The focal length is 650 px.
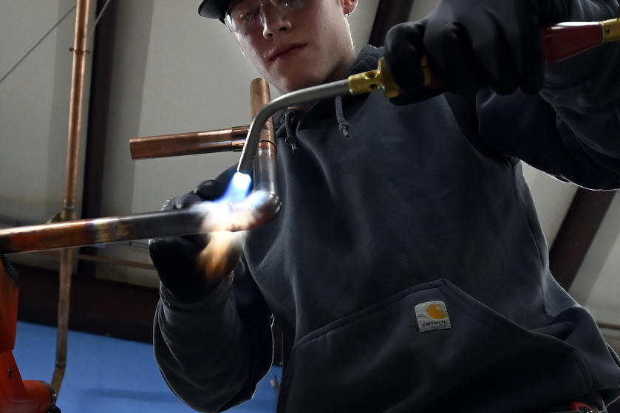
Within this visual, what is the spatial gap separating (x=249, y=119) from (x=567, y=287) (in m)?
2.10

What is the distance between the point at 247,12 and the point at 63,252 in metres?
1.98

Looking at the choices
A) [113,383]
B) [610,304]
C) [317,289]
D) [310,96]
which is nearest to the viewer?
[310,96]

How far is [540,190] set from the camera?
352 centimetres

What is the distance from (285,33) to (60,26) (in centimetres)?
234

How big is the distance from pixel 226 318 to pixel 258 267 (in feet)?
0.31

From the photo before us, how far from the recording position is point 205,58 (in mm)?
3112

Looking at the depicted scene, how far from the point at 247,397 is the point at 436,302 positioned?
56 cm

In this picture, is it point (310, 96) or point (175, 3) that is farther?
point (175, 3)

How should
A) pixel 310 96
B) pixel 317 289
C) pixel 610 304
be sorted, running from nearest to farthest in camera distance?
1. pixel 310 96
2. pixel 317 289
3. pixel 610 304

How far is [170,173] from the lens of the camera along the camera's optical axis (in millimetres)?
3453

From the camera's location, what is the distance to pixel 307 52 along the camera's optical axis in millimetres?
1043

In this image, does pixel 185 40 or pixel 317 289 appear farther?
pixel 185 40

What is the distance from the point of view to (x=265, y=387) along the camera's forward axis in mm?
3226

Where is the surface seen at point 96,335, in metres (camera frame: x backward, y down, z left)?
(-3.34, 0.65, 1.07)

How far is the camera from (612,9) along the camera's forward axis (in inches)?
30.6

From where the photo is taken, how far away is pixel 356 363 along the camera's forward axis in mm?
806

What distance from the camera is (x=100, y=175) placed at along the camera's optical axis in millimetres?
3456

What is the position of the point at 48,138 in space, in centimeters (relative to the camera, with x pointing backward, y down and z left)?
(-335, -34, 132)

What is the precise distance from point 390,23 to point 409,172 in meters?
2.31

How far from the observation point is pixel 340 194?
933 millimetres

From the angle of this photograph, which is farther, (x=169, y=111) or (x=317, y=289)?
(x=169, y=111)

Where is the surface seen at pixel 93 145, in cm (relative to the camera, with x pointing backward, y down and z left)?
(-336, -31, 110)
